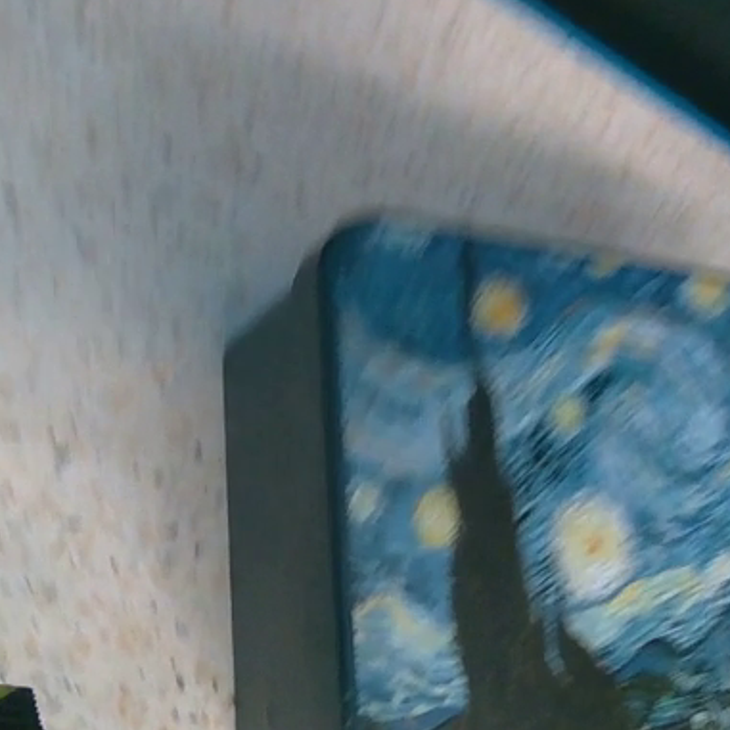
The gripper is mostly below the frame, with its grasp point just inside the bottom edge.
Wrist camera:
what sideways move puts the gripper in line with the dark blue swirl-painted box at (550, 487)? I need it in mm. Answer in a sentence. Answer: To be in line with the dark blue swirl-painted box at (550, 487), the fingertips should slide 31 millimetres to the right.
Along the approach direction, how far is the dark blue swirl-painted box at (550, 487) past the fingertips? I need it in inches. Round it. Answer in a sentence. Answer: The forward distance from the fingertips along the gripper's pointing direction to the dark blue swirl-painted box at (550, 487) is 3 inches.
